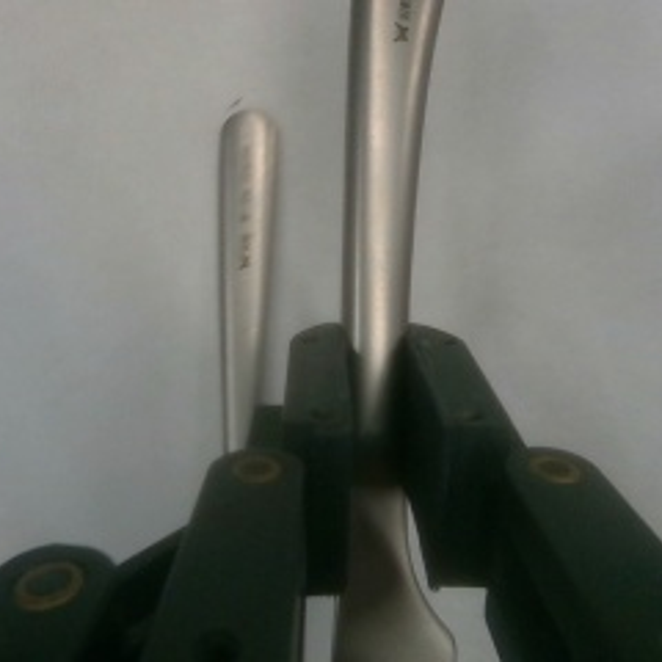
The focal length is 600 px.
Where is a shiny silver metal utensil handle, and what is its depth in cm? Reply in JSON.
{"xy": [249, 153], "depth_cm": 14.4}
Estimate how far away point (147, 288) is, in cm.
14.4
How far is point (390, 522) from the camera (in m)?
0.088
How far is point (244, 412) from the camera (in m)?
0.143
